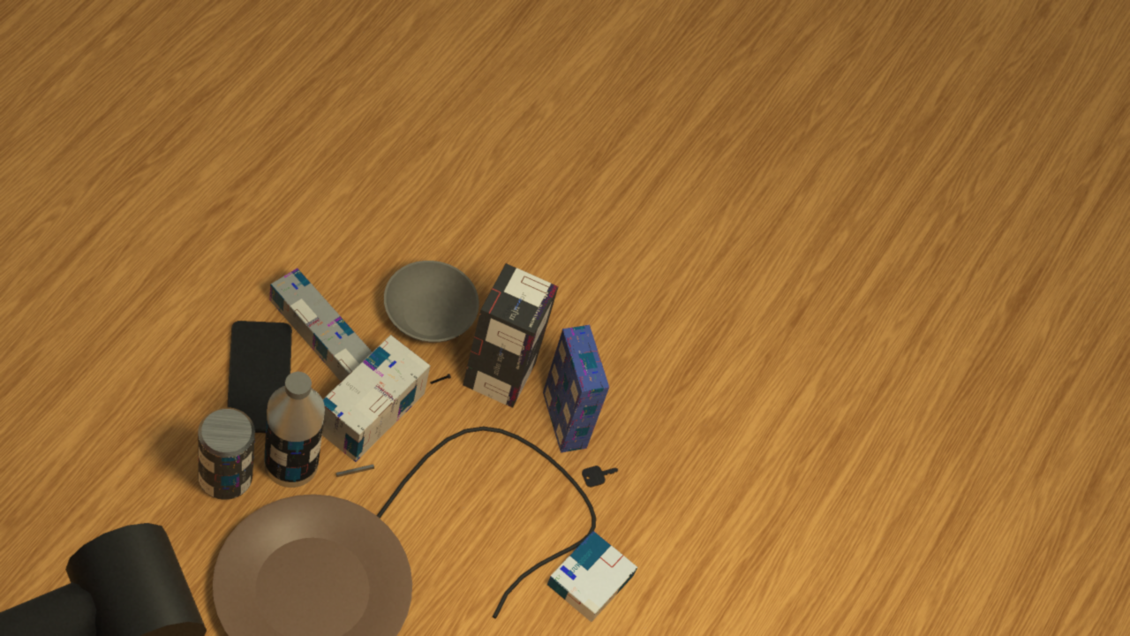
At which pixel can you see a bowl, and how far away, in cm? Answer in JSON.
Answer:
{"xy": [431, 301], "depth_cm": 250.5}

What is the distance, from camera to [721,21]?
285.2cm

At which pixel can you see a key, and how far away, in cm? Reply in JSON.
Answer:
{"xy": [596, 475], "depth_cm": 241.1}

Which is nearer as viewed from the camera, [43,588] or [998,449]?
[43,588]

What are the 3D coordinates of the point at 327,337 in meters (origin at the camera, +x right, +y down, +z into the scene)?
(-0.302, 0.025, 2.408)

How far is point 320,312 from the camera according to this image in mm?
2426

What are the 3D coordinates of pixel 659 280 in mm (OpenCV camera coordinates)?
(130, -51, 2587)

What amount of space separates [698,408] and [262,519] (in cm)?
59.1

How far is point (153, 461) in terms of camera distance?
2.32 m

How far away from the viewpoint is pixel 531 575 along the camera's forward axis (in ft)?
7.63

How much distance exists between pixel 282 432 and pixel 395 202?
0.48 metres

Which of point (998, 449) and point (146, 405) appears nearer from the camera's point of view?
point (146, 405)

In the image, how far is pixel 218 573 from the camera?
224.0 centimetres

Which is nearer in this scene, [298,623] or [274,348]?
[298,623]

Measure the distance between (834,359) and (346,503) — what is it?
702 mm

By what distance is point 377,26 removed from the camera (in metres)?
2.74

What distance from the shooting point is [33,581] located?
87.37 inches

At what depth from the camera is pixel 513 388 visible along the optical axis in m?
2.41

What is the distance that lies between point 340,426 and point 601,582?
0.37 metres
